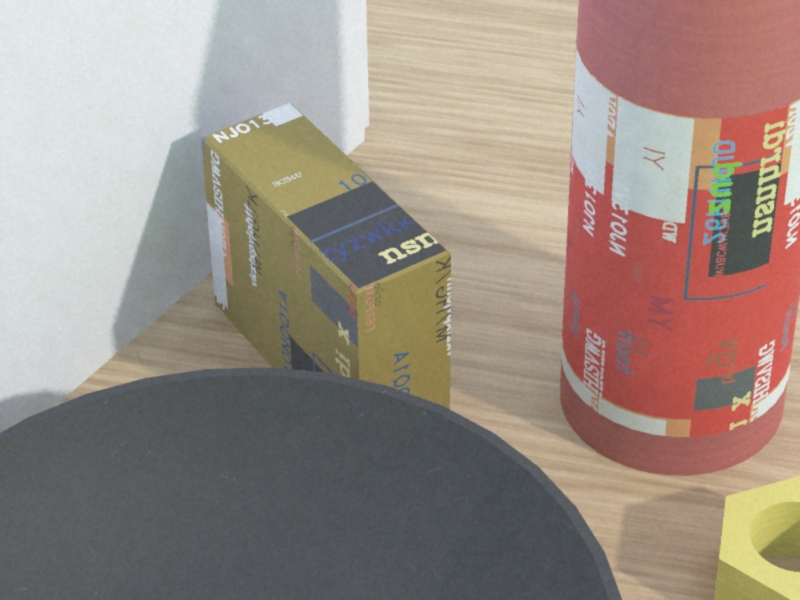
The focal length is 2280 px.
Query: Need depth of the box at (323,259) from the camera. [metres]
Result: Around 0.600 meters.
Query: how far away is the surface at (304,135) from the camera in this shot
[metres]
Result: Around 0.640 meters.
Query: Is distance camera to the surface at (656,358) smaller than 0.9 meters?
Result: Yes.
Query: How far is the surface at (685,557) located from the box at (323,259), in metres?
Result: Around 0.124 meters.
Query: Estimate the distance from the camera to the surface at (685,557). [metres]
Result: Around 0.604 meters.
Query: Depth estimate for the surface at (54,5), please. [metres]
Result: Around 0.581 meters.
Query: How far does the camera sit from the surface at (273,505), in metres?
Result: Around 0.597 meters.
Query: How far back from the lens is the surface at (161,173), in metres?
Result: Around 0.651 meters.
